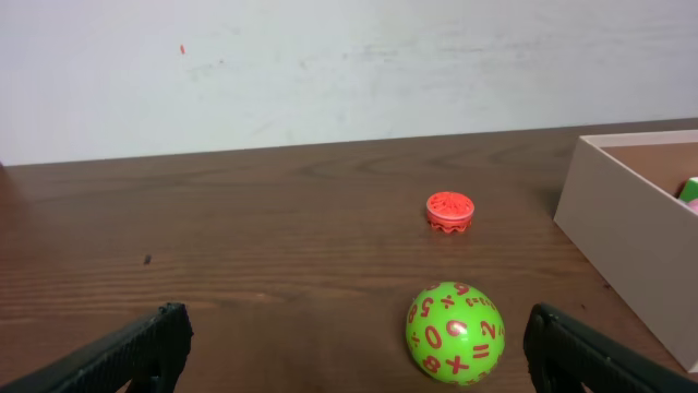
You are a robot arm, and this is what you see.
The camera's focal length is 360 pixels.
- With view-space z negative in front of the camera, would the orange disc at (x=449, y=205) or the green ball at (x=454, y=336) have a z of smaller magnitude? Choose the orange disc at (x=449, y=205) or the green ball at (x=454, y=336).
[a] the orange disc [b] the green ball
- b
- Tapping the green ball at (x=454, y=336) on its right edge sends it which way, toward the centre or away from the centre of the image?
[a] toward the centre [b] away from the centre
- a
- In a depth visualization where nearer surfaces are drawn brighter, which would appear darker, the green ball at (x=454, y=336) or the orange disc at (x=449, y=205)?
[a] the orange disc [b] the green ball
- a
